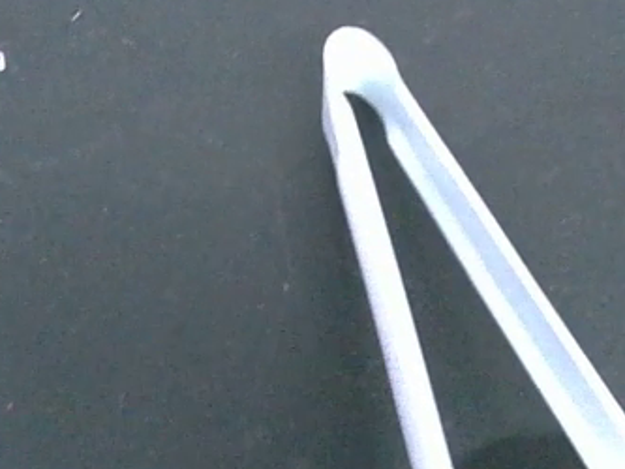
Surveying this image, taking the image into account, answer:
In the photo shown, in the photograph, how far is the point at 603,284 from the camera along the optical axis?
20.4cm

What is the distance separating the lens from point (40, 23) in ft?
0.795

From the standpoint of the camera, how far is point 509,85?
0.753 feet

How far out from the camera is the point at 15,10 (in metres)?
0.245

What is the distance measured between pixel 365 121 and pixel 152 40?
0.068 metres

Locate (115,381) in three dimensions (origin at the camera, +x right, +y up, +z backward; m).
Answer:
(-0.047, -0.035, -0.198)

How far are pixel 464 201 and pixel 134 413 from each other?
0.092 m

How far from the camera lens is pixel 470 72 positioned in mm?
231

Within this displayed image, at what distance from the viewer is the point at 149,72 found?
234 millimetres

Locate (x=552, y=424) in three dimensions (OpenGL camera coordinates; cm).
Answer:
(5.6, -4.5, -19.0)

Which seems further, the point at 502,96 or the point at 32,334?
the point at 502,96

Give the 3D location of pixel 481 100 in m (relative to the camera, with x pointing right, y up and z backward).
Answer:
(0.048, 0.038, -0.227)

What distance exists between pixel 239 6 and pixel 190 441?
0.417 ft

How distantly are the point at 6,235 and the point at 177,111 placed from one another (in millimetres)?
55

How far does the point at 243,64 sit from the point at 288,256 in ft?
0.201

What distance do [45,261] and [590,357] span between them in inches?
5.43

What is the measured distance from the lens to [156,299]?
8.11 inches

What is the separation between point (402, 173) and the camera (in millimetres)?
216

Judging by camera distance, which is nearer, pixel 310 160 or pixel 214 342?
pixel 214 342

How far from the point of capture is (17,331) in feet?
0.668
